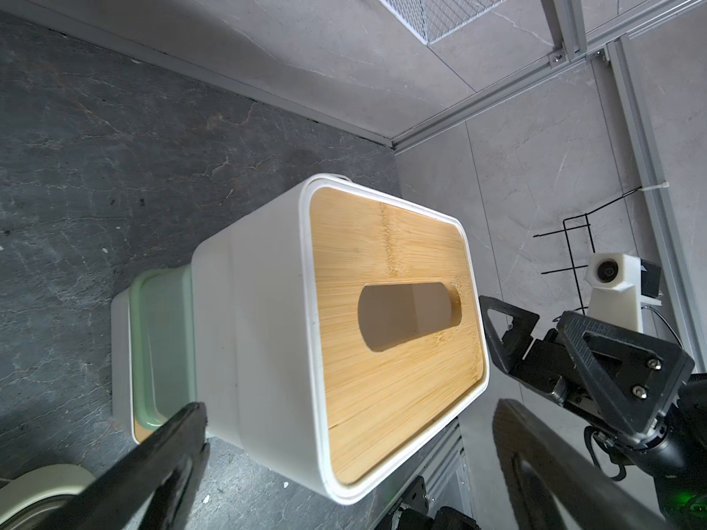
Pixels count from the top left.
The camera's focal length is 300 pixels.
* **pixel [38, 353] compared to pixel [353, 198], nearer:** pixel [353, 198]
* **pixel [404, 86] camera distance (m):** 0.594
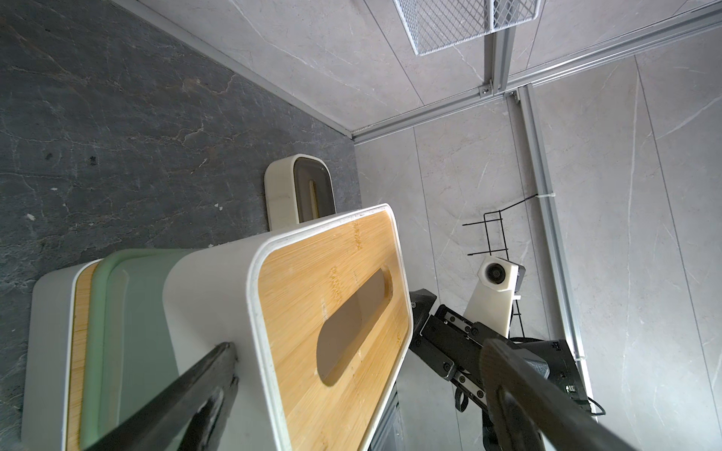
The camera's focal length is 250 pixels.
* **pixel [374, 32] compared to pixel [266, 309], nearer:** pixel [266, 309]
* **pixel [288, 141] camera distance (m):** 0.511
